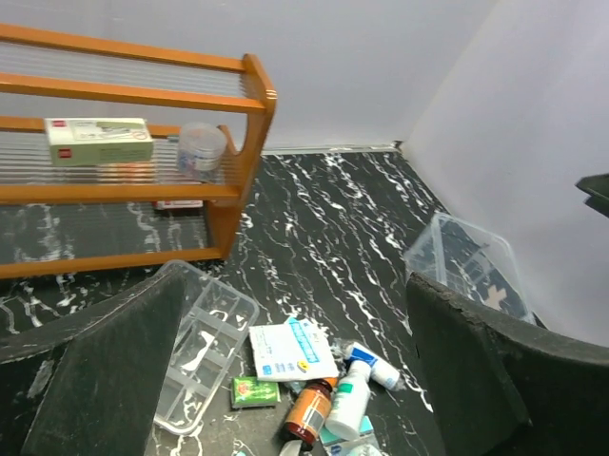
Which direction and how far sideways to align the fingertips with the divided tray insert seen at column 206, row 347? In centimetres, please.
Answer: left by 12
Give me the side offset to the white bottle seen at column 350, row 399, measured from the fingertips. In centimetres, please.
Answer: right by 7
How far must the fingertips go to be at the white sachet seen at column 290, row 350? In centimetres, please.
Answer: 40
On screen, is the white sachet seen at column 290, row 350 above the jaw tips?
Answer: Nope.
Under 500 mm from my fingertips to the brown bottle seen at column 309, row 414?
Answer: Yep.
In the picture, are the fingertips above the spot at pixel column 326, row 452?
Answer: Yep.
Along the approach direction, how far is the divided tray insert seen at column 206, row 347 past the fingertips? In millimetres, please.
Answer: 124
